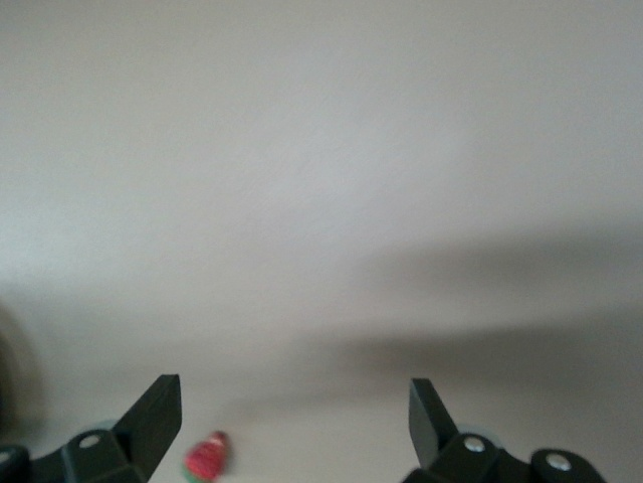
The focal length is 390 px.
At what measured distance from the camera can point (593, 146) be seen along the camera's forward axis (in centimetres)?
22.3

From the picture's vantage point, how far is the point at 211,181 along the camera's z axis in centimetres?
28.7

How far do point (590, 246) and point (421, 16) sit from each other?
173 millimetres

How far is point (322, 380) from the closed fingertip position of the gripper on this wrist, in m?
0.123

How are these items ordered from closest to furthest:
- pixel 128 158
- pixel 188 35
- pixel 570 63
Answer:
pixel 570 63, pixel 188 35, pixel 128 158

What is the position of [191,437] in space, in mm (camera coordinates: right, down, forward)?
(-108, 158, 314)

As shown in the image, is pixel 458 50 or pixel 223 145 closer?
pixel 458 50

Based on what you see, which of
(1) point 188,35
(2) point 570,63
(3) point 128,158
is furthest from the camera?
(3) point 128,158

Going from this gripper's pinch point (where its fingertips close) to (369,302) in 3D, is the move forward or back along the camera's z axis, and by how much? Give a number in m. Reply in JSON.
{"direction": "forward", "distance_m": 0.102}

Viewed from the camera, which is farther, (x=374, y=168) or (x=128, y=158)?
(x=128, y=158)

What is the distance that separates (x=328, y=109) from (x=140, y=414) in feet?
0.684

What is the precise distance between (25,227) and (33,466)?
0.307m

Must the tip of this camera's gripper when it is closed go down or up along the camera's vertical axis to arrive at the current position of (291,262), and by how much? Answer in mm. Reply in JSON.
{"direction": "up", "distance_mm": 46}

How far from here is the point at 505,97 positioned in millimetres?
232

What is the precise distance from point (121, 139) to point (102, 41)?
7.6 centimetres

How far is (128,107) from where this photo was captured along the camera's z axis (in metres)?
0.299

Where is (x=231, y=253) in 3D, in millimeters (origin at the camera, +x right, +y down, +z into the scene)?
(-69, 7, 288)

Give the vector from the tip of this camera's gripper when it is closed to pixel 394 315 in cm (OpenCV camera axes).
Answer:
(5.8, -1.1, 9.8)

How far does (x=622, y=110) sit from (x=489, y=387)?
7.18 inches

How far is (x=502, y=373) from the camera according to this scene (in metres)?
0.247

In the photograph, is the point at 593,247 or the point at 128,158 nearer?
the point at 593,247

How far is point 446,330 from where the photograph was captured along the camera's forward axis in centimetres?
25.4

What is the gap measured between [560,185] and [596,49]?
0.077 meters

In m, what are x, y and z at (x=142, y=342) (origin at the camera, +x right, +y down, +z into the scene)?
(-0.149, 0.082, 0.317)

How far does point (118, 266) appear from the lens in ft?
1.036

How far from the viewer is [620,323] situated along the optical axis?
228 mm

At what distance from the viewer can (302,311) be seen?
0.914 feet
